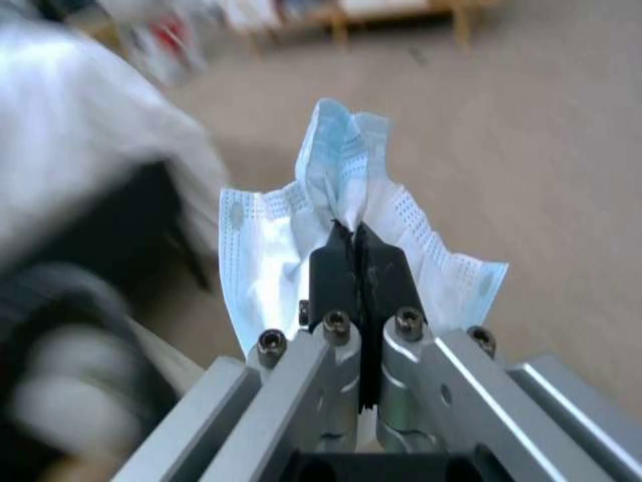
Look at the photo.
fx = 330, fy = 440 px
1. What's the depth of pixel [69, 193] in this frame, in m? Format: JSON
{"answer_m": 0.592}
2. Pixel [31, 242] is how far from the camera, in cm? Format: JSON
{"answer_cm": 56.9}
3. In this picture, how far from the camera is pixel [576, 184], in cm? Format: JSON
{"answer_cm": 73.9}
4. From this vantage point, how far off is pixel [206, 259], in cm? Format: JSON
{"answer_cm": 93.1}
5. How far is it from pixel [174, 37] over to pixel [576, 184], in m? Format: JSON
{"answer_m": 2.662}
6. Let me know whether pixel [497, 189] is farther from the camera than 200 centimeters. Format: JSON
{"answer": false}
